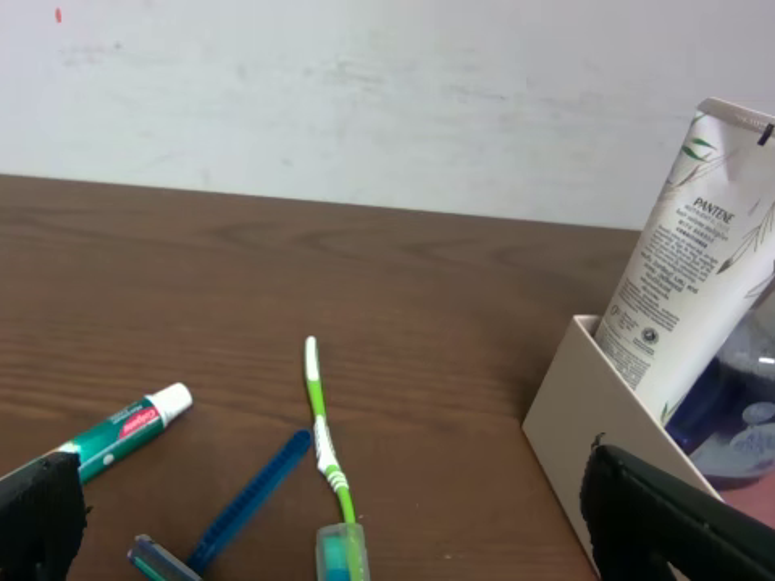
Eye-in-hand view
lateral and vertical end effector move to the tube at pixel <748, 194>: Right by 17.7cm, up by 1.4cm
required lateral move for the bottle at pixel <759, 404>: Right
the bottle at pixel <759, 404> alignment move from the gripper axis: Right by 22.0cm, down by 9.4cm
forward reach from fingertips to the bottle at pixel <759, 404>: 14.0cm
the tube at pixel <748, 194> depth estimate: 21.6cm
